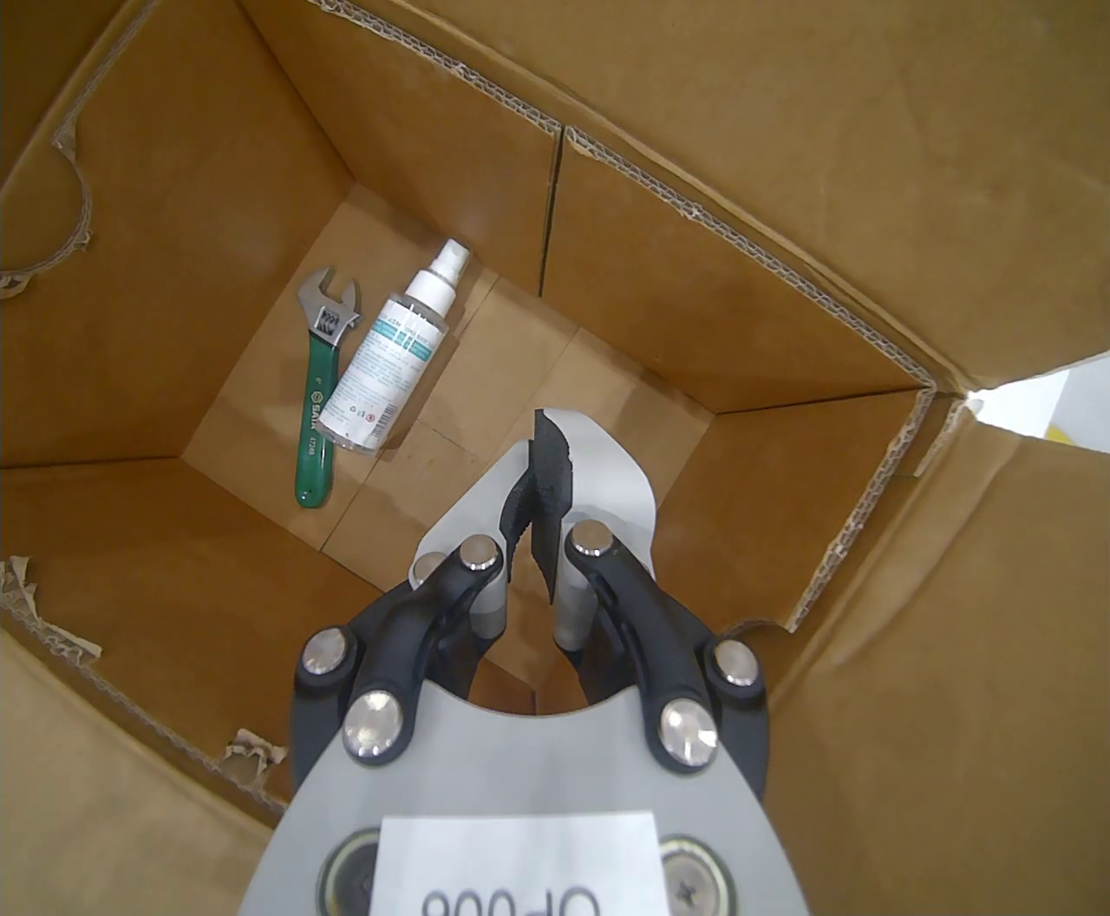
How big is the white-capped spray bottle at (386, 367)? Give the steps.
Actual size ~ 13.9 cm
Endpoints: (341, 446), (458, 243)
Size in the image = sqrt((458 - 341)**2 + (446 - 243)**2) = 234 px
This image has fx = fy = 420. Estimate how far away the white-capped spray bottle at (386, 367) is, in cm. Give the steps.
Distance = focal length * actual size / size in the image = 420 * 13.9 / 234 = 24.9 cm
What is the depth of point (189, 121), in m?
0.159
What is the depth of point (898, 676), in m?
0.103
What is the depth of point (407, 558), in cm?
28.0
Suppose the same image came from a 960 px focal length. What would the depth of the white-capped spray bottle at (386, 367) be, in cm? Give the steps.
Distance = focal length * actual size / size in the image = 960 * 13.9 / 234 = 57.0 cm
